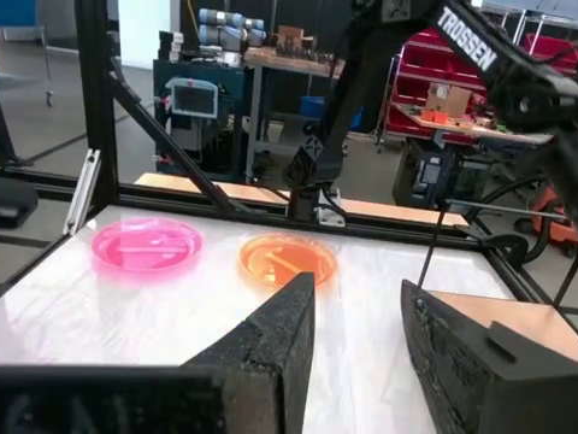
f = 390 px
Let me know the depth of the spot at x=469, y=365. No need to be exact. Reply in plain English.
I'd estimate 6cm.

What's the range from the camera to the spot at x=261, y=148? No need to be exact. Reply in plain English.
I'd say 295cm.

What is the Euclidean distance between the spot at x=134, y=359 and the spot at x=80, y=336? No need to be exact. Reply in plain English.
roughly 7cm

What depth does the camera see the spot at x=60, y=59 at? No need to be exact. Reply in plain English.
Maybe 525cm.

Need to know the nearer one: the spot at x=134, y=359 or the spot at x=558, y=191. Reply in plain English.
The spot at x=558, y=191 is nearer the lens.

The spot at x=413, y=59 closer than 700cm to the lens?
yes

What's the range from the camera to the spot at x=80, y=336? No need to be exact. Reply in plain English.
The depth is 44cm.

